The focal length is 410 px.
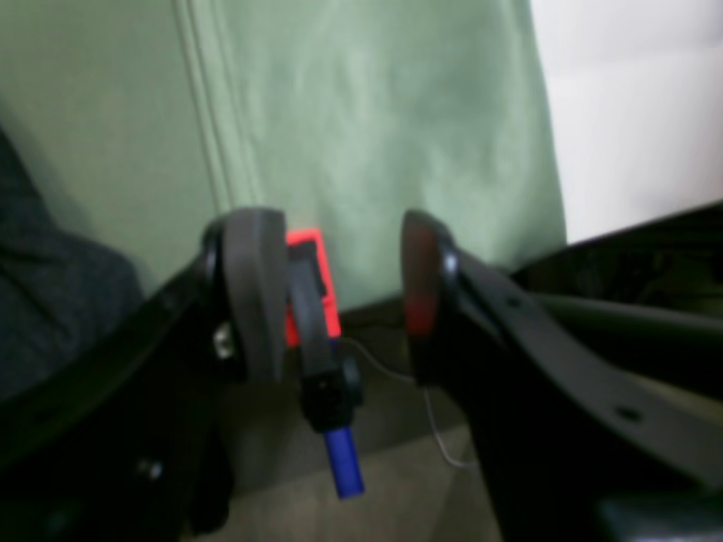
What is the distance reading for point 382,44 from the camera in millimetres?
206

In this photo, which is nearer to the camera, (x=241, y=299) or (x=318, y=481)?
(x=241, y=299)

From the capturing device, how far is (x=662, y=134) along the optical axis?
237 millimetres

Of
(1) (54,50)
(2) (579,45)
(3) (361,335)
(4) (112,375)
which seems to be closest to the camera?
(4) (112,375)

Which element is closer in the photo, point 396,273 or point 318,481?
point 396,273

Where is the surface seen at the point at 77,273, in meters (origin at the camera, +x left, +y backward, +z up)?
(0.122, -0.171, -0.001)

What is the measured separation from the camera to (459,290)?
0.083m

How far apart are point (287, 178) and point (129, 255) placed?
84 mm

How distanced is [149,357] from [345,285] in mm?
147

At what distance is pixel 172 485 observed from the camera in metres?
0.073

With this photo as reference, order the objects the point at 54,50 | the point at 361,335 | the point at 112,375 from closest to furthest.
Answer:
the point at 112,375
the point at 54,50
the point at 361,335

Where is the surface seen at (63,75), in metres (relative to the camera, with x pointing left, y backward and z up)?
(0.137, -0.183, 0.090)

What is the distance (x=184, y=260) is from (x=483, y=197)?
0.154 meters

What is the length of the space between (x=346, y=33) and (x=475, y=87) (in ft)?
0.232

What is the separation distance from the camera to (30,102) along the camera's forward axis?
0.181 meters

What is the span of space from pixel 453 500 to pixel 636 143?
40.03 inches

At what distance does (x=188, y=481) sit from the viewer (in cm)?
8.0

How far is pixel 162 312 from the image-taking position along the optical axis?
7.7cm

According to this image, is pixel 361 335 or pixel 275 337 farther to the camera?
pixel 361 335

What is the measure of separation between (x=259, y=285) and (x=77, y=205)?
15.5 cm

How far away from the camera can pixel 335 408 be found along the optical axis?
0.169m

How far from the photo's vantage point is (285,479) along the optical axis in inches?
38.00

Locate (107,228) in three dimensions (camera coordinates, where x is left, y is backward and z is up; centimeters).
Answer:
(12.1, -19.0, 2.0)
